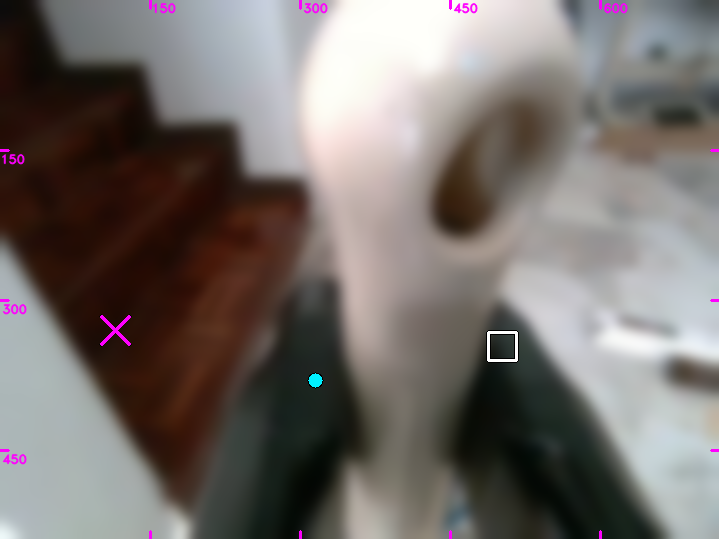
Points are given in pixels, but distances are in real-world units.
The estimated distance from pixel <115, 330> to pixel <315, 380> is 96 cm.
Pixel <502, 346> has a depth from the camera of 7 cm.
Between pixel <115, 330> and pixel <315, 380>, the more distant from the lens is pixel <115, 330>.
